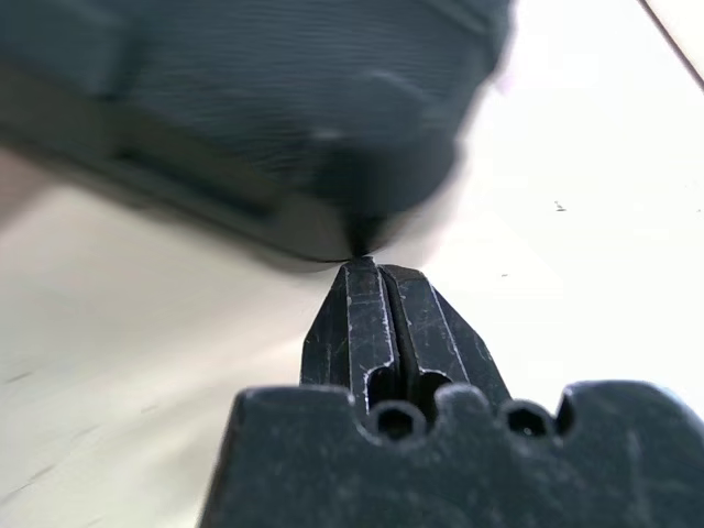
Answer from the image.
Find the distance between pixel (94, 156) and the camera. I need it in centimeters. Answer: about 9.7 cm
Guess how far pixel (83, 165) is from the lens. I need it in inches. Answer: about 4.0 in
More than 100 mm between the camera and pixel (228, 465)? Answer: no
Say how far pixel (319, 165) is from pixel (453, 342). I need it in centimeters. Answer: about 4.2 cm
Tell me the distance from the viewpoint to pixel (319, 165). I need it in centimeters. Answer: about 8.4 cm
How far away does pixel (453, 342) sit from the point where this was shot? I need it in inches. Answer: about 2.7 in
